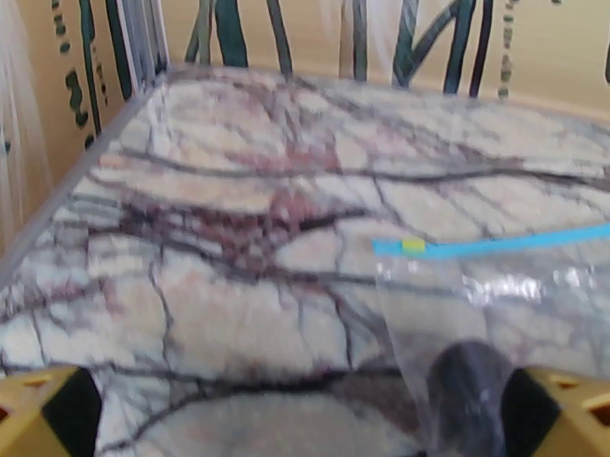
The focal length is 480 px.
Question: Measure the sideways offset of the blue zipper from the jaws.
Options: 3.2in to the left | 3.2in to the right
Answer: 3.2in to the right

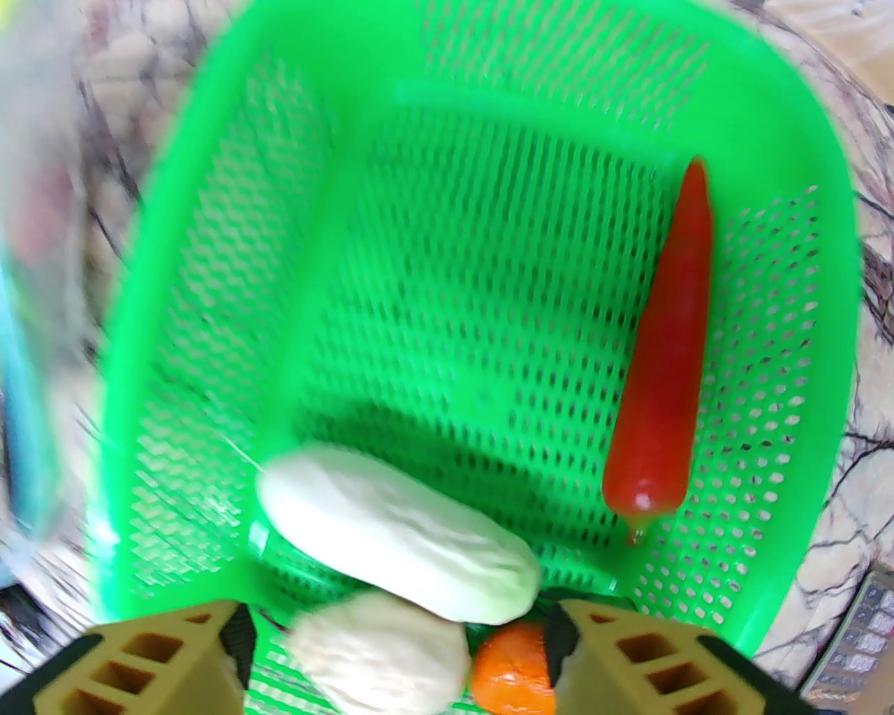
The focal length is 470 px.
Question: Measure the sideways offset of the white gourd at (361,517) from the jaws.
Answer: 0.7in to the left

